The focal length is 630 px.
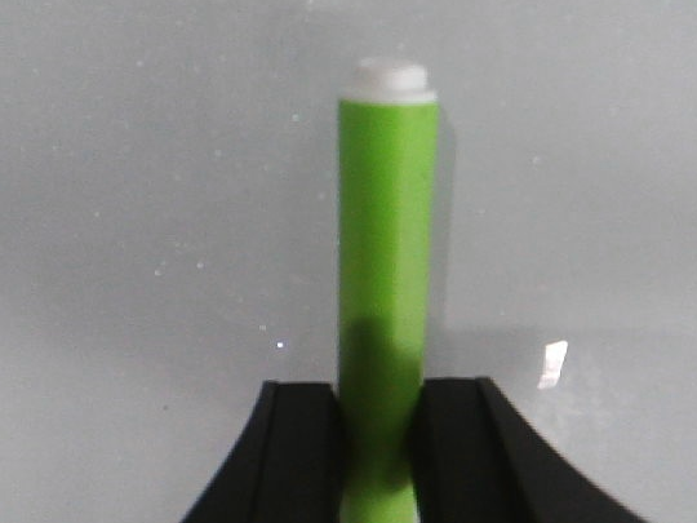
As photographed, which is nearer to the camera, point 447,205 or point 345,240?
point 345,240

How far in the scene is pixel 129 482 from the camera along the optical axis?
149mm

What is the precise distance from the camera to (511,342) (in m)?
0.129

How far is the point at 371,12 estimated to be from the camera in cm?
11.2

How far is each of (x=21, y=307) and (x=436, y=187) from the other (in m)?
0.090

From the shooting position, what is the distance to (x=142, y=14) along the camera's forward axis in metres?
0.116

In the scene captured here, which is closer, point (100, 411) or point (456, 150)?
point (456, 150)

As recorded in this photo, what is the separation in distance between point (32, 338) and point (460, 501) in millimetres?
100

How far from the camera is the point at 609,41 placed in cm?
11.0

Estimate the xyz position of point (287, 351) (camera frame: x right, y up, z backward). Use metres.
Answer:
(-0.013, -0.019, -0.134)

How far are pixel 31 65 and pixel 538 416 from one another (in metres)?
0.121

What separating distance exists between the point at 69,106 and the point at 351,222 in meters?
0.064

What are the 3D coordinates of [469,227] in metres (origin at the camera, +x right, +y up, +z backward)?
(0.023, 0.006, -0.122)

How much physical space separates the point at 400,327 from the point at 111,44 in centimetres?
7.4

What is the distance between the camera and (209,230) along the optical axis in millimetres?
128

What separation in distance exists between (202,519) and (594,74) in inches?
3.75

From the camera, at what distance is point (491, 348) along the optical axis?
5.10 inches

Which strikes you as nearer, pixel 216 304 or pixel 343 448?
pixel 343 448

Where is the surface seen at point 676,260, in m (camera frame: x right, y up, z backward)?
(0.063, 0.000, -0.120)

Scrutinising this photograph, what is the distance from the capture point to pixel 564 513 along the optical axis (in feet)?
0.252

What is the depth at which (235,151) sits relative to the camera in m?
0.122

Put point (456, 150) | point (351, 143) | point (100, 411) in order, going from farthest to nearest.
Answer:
point (100, 411)
point (456, 150)
point (351, 143)

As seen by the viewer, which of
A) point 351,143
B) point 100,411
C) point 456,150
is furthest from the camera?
point 100,411
